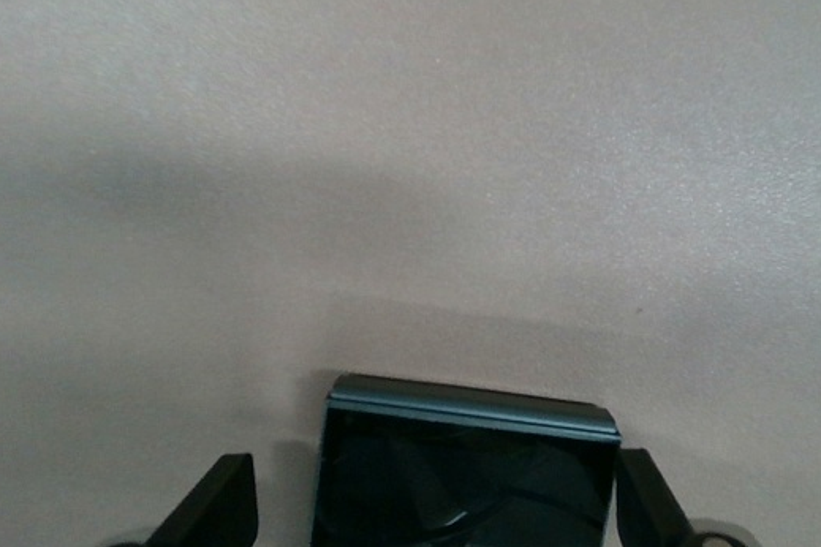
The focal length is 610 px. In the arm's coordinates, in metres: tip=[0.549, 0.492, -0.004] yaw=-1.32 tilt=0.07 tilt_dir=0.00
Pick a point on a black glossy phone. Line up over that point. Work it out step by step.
Black glossy phone: pixel (457, 506)
Going straight down, the gripper lands at: (436, 462)
Error right in the picture: about 0.006 m
Error up in the picture: about -0.001 m
Picture right, in the arm's axes = (cos(yaw), sin(yaw)) = (cos(-1.32), sin(-1.32)) = (0.248, -0.969)
Picture up, in the arm's axes = (-sin(yaw), cos(yaw)) = (0.969, 0.248)
Move = error right * picture right + error up * picture up = 0.006 * (0.248, -0.969) + (-0.001) * (0.969, 0.248) = (0.001, -0.006) m
Target = tip + move = (0.549, 0.492) + (0.001, -0.006) = (0.550, 0.486) m
Length of the move = sqrt(0.001^2 + (-0.006)^2) = 0.006 m
Lined up to begin with (within 0.02 m)? 0.006 < 0.02, so yes
